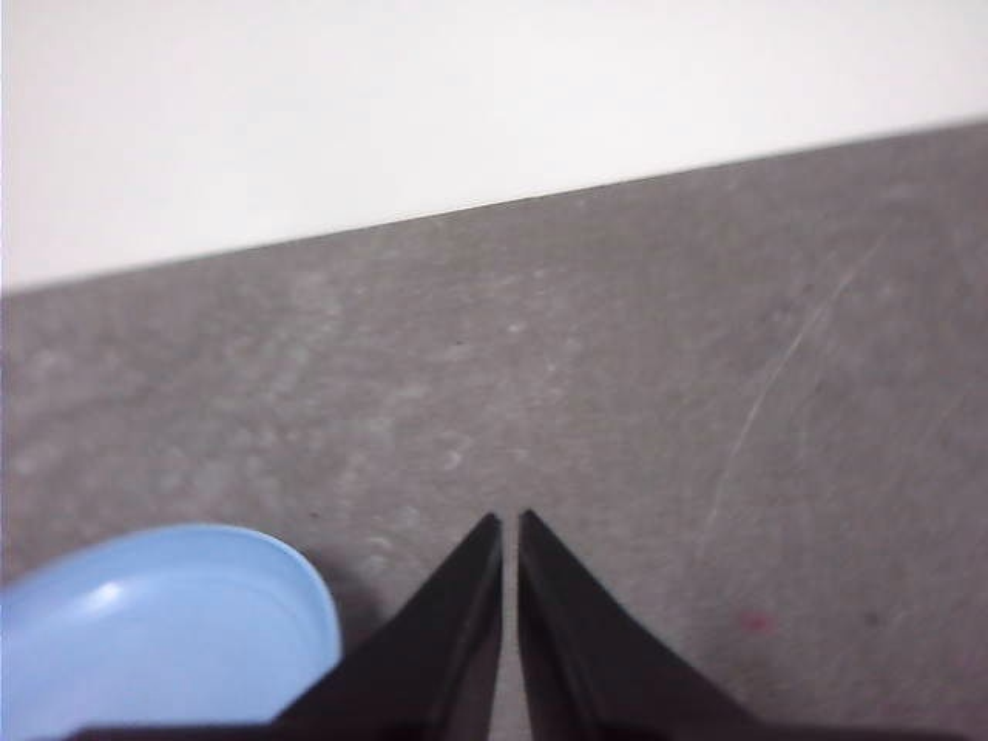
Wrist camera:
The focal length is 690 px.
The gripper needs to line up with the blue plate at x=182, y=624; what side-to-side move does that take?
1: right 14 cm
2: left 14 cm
2
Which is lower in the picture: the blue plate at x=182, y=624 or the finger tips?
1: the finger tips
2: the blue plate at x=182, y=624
2
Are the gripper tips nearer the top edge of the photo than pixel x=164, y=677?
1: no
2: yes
2
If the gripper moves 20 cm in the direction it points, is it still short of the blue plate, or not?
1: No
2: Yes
1
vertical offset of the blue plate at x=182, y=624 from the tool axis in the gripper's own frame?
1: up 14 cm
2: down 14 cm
2
